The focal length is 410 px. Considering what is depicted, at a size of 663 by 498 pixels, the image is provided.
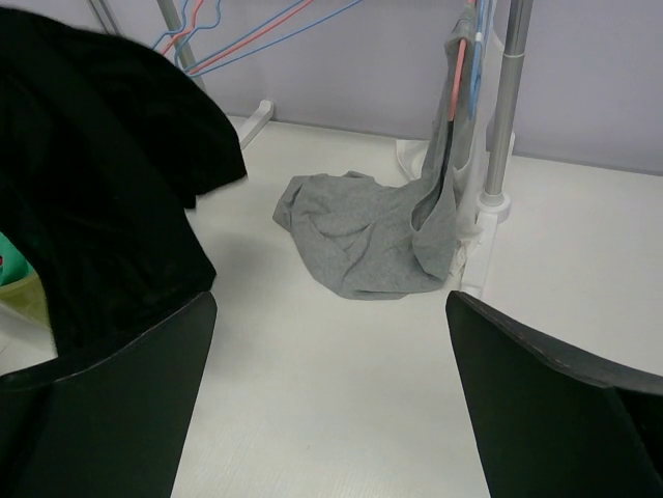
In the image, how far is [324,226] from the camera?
2.146 ft

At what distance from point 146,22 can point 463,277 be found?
0.844 m

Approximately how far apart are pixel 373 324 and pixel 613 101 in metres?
0.514

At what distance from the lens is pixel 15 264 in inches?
20.29

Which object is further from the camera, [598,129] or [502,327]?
[598,129]

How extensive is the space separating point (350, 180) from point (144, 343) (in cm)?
63.5

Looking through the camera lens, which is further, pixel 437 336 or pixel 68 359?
pixel 437 336

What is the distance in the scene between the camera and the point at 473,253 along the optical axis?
57.6 cm

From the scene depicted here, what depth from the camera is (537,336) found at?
0.099 meters

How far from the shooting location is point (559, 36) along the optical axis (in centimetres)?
58.8

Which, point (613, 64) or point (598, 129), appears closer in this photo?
point (613, 64)

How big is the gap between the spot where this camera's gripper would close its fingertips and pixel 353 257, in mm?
458

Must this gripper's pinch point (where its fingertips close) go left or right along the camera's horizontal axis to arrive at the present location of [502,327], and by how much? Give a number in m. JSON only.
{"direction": "right", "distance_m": 0.046}

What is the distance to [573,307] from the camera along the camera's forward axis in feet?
1.723

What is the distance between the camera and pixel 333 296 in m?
0.584

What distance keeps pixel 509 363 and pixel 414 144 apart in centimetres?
69.6

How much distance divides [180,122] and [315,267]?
1.042ft

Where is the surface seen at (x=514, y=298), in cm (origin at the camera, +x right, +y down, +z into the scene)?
(24.6, 5.9, 54.4)

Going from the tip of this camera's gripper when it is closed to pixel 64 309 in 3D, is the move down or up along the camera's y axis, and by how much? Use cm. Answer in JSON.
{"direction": "down", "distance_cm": 2.7}

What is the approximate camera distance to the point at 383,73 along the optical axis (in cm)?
74.0

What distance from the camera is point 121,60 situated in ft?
0.994

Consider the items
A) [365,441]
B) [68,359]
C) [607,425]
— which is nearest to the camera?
[607,425]

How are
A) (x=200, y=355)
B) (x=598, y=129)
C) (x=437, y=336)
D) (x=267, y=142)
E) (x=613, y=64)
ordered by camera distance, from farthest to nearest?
(x=267, y=142) > (x=598, y=129) > (x=613, y=64) > (x=437, y=336) > (x=200, y=355)

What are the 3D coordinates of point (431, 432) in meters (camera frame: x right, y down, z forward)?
(0.111, 0.200, 0.452)

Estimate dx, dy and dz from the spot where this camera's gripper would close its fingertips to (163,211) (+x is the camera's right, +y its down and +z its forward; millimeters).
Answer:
(-134, -52, 171)

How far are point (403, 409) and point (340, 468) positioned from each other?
97 millimetres

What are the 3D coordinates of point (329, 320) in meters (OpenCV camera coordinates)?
(-0.004, 0.091, 0.559)
